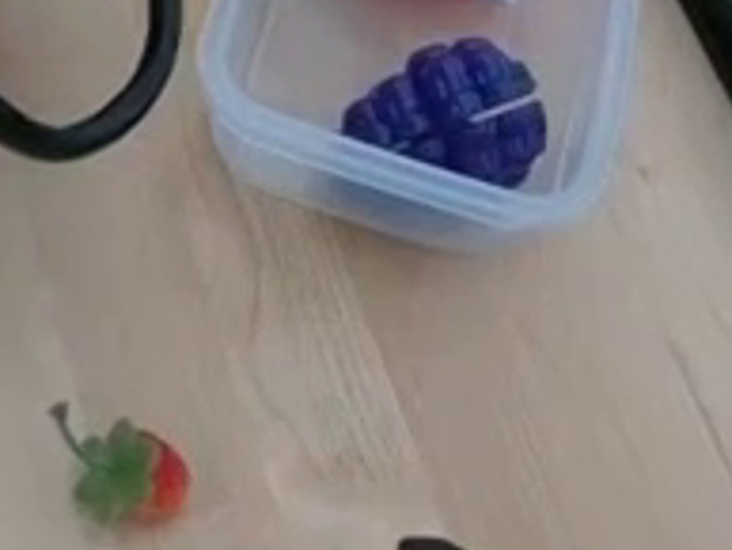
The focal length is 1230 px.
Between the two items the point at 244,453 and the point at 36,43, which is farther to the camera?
the point at 36,43

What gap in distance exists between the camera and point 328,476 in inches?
14.03

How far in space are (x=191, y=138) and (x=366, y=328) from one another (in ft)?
0.270

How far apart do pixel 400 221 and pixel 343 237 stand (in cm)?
2.4

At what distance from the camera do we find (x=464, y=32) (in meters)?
0.452

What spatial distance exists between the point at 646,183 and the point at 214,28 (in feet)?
0.538

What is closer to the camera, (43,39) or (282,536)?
(282,536)

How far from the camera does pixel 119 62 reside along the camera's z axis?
40.1 cm

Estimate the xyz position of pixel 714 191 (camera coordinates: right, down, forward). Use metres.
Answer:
(0.111, -0.026, 0.451)

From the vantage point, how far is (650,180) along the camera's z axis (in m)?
0.446

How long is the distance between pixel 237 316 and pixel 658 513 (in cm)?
13.6

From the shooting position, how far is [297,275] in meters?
0.385

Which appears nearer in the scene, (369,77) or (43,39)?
(43,39)

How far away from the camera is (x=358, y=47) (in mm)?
434

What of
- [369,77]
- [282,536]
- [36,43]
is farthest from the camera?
[369,77]

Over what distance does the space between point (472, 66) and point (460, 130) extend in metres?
0.022

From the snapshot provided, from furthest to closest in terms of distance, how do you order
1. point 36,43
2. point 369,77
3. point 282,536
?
point 369,77, point 36,43, point 282,536

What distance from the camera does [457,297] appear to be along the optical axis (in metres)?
0.399

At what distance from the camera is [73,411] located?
33.9 centimetres

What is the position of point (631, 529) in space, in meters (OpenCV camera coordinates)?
(0.074, 0.075, 0.380)

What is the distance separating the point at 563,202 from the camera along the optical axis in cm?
36.2

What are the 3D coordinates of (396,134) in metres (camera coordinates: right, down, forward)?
(0.007, -0.041, 0.378)

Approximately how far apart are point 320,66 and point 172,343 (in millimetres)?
118
